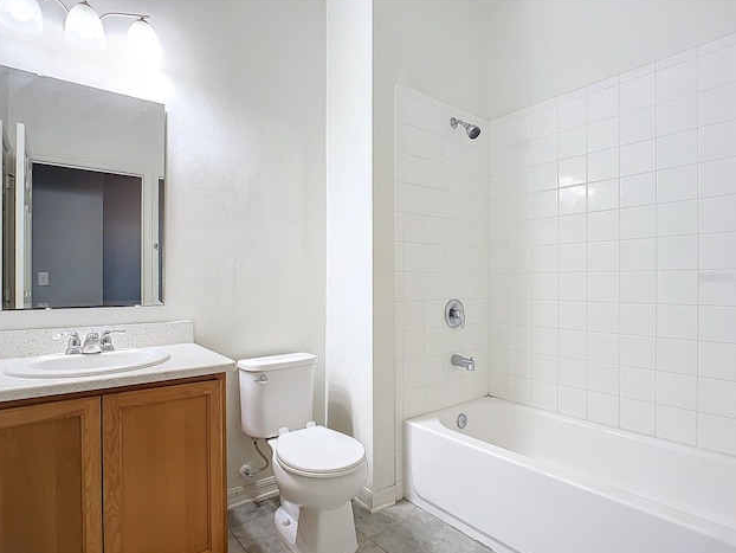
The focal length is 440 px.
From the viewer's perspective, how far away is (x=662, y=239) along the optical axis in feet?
6.44

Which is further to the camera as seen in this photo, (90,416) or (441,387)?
(441,387)

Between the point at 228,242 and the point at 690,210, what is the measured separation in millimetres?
2074

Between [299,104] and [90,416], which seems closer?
[90,416]

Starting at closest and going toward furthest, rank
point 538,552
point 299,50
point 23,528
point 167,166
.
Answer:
point 23,528 → point 538,552 → point 167,166 → point 299,50

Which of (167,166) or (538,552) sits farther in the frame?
(167,166)

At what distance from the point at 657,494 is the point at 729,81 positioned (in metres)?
1.74

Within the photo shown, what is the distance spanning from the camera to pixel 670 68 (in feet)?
6.40

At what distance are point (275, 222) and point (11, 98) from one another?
1.14 m

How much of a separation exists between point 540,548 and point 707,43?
7.05 feet

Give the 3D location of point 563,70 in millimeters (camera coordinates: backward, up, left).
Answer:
(-2342, 1097, -1043)

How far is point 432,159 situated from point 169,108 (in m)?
1.32

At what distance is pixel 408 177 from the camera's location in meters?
2.27

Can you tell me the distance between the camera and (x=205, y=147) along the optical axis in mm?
2063

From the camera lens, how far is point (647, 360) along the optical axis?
201 centimetres

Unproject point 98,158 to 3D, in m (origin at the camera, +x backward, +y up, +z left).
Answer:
(-1.81, 0.49, 1.12)

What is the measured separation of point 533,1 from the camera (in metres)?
2.46

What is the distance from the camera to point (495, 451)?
182cm

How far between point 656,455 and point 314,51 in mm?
2602

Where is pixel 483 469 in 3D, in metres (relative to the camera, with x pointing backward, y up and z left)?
(-1.83, -0.80, -0.48)

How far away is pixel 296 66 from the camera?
236cm

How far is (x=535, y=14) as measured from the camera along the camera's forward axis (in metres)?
2.46

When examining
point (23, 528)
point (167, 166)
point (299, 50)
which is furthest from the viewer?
point (299, 50)
